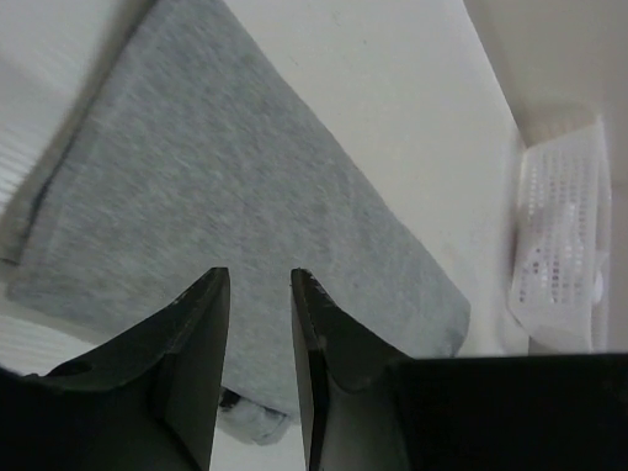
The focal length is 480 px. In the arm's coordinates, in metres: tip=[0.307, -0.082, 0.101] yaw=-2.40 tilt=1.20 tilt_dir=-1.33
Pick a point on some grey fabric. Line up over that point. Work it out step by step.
Grey fabric: at (198, 167)
Where the gripper would land: (104, 275)
Gap right in the picture ≈ 0.051 m
Gap up in the picture ≈ 0.053 m
Picture right, in the arm's axes = (cos(yaw), sin(yaw)) = (cos(-2.40), sin(-2.40)) = (-0.737, -0.675)
Picture up, in the arm's axes = (-sin(yaw), cos(yaw)) = (0.675, -0.737)
Move = gap right × picture right + gap up × picture up = 0.051 × (-0.737, -0.675) + 0.053 × (0.675, -0.737) = (-0.002, -0.073) m
New position = tip + move = (0.307, -0.082) + (-0.002, -0.073) = (0.305, -0.155) m
Distance to move = √((-0.002)² + (-0.073)²) = 0.073 m
Lined up already (within 0.02 m)? 0.073 ≥ 0.02, so no
